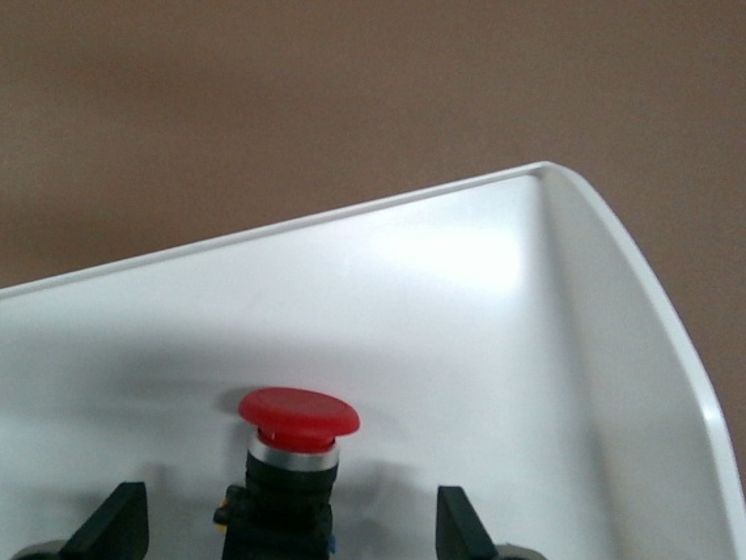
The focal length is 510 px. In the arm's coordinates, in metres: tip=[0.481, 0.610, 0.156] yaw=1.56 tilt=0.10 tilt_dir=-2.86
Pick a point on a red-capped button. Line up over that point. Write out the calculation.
Red-capped button: at (296, 445)
Where the gripper would land: (297, 500)
Error right in the image: about 0.000 m
Error up in the image: about 0.018 m
Image right, in the arm's axes = (cos(yaw), sin(yaw)) = (cos(1.56), sin(1.56)) = (0.011, 1.000)
Image up, in the arm's axes = (-sin(yaw), cos(yaw)) = (-1.000, 0.011)
Move = error right * image right + error up * image up = 0.000 * (0.011, 1.000) + 0.018 * (-1.000, 0.011) = (-0.018, 0.000) m
Goal = tip + move = (0.481, 0.610) + (-0.018, 0.000) = (0.463, 0.610) m
Distance to move = sqrt((-0.018)^2 + 0.000^2) = 0.018 m
Lined up to begin with (within 0.02 m)? 0.018 < 0.02, so yes
